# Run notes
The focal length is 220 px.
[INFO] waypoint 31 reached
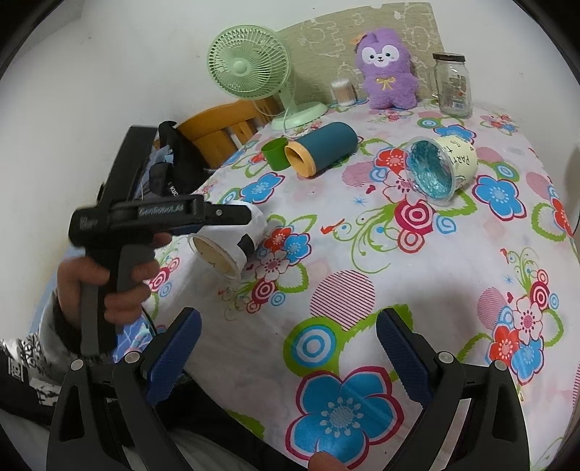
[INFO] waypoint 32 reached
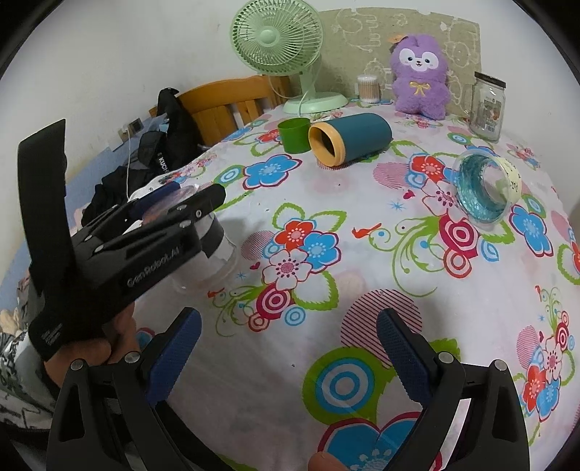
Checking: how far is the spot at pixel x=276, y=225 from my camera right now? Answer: It's roughly 23.2 centimetres from the lens.
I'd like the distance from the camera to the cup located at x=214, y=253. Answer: Depth: 17.7 centimetres.
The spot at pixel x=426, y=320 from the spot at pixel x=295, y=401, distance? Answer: It's about 10.8 centimetres.
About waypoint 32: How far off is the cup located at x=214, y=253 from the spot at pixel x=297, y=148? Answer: Straight line: 23.2 centimetres.
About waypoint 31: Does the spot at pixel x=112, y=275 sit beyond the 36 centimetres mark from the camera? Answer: No.
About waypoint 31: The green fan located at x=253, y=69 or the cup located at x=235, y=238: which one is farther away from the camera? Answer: The farther one is the green fan.
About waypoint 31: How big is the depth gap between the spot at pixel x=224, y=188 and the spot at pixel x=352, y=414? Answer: 31.6 centimetres, approximately.
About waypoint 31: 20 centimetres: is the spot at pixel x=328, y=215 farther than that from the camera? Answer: Yes.
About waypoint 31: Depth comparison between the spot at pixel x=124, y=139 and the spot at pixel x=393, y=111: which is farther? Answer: That's the spot at pixel x=393, y=111.
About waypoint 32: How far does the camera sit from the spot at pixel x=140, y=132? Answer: The depth is 100.4 centimetres.
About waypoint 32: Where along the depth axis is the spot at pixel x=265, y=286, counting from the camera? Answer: The spot at pixel x=265, y=286 sits about 18.7 centimetres away.
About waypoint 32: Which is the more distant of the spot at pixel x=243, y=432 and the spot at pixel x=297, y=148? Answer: The spot at pixel x=297, y=148 is deeper.
